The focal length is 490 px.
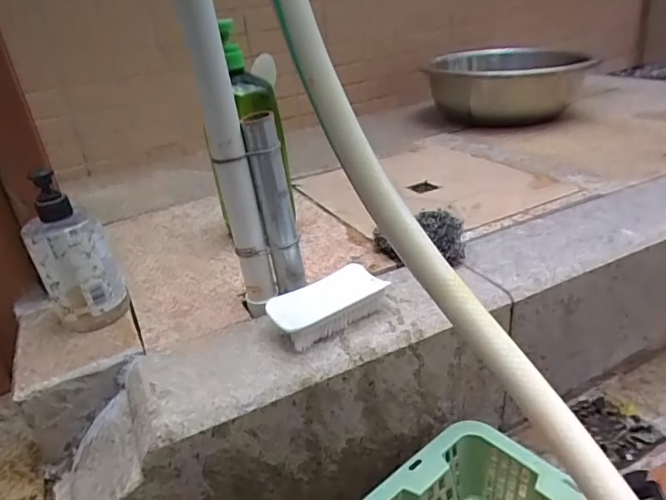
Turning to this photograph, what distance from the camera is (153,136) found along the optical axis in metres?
1.007

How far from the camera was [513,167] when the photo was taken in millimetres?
818

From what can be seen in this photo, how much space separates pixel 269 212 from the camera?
492mm

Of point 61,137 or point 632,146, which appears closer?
point 632,146

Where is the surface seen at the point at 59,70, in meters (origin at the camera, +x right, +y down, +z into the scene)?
(-0.491, -0.322, 0.883)

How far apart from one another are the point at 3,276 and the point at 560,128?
3.239 feet

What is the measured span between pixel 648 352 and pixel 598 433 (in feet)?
0.519

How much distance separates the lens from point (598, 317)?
593mm

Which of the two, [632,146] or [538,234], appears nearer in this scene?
[538,234]

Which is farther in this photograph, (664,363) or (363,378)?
(664,363)

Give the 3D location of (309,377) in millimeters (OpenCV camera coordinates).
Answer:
(-21, 111, 431)

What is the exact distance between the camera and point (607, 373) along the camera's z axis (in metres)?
0.658

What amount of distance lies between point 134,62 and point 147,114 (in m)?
0.105

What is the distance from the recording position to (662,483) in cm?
34.8

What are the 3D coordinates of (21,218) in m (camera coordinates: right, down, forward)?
(-0.332, -0.034, 0.524)

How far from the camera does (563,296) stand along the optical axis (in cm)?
54.7

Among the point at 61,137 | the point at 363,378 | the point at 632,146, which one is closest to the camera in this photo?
the point at 363,378

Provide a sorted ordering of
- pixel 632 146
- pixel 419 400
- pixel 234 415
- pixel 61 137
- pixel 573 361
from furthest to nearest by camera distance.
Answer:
pixel 61 137
pixel 632 146
pixel 573 361
pixel 419 400
pixel 234 415

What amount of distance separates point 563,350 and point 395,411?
0.236 m

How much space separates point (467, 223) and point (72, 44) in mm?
733

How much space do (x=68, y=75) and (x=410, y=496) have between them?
88.9 cm

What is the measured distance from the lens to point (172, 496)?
405 mm

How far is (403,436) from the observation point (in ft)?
1.691
